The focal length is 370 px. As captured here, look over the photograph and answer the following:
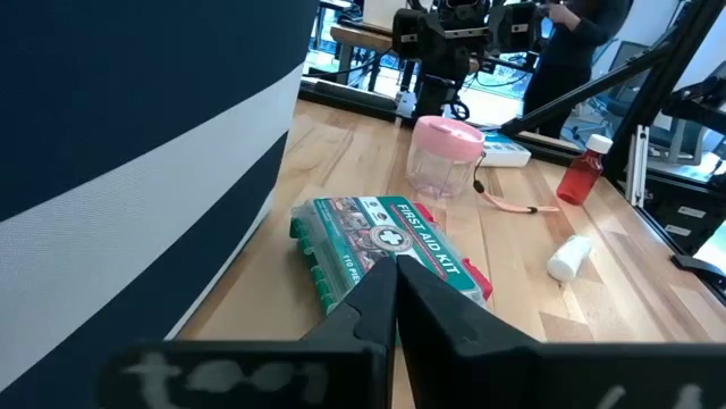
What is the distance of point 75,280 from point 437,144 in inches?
15.63

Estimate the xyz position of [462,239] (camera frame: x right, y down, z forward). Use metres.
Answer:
(0.112, 0.036, 0.427)

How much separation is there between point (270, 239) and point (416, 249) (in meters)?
0.14

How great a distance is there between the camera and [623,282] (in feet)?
1.38

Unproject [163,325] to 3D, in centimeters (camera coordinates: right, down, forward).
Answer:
(-11.1, 6.4, 20.0)

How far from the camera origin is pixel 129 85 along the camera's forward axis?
0.364 ft

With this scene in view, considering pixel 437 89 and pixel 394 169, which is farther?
pixel 437 89

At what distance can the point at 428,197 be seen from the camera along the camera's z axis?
498mm

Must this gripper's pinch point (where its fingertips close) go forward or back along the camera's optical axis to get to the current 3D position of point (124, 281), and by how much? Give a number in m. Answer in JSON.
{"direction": "forward", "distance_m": 0.033}

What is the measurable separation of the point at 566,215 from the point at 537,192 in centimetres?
6.3

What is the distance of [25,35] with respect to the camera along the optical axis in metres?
0.08

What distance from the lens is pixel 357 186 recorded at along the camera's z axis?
48.3 cm

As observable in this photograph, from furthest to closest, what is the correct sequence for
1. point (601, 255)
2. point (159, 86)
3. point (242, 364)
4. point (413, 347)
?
point (601, 255) > point (159, 86) > point (413, 347) > point (242, 364)

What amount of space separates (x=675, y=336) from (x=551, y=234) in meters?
0.16

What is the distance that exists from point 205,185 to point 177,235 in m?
0.03

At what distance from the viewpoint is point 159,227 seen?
0.15 meters

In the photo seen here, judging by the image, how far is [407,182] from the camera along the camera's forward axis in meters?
0.52

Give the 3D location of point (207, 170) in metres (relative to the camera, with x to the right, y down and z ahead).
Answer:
(-0.080, -0.019, 0.184)

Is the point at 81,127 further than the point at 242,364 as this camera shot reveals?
Yes

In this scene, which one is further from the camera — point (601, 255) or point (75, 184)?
point (601, 255)

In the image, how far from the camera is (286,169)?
48.3 centimetres

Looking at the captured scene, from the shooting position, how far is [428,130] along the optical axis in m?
0.46

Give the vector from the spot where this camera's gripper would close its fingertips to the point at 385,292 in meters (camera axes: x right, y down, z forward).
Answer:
(-0.006, -0.001, -0.031)

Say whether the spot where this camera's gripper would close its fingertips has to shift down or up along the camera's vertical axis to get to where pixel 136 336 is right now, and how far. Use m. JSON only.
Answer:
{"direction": "down", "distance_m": 0.042}

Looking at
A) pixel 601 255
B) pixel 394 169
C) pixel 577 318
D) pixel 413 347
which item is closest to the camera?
pixel 413 347

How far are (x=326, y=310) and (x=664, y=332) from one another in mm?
337

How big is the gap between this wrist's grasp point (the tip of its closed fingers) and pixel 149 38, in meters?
0.10
